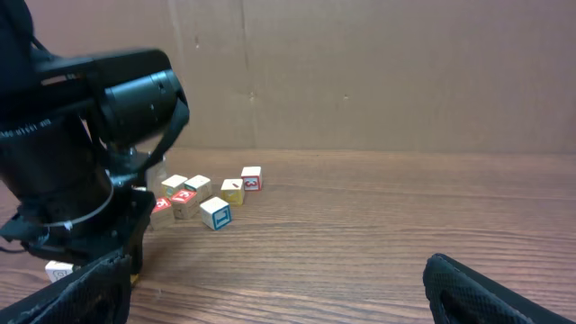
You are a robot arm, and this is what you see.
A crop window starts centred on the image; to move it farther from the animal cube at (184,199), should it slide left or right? right
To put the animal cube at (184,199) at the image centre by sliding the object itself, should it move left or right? right
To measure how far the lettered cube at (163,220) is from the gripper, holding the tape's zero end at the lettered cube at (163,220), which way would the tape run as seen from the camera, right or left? right
